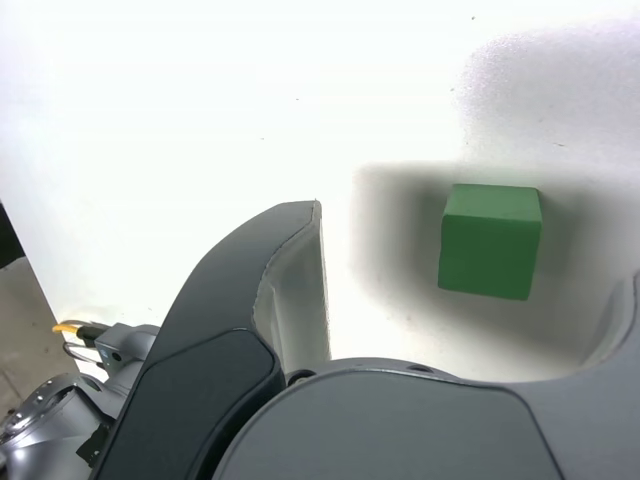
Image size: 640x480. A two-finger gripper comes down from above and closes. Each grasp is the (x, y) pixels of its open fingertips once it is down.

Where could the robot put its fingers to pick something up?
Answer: [[424, 224], [559, 233]]

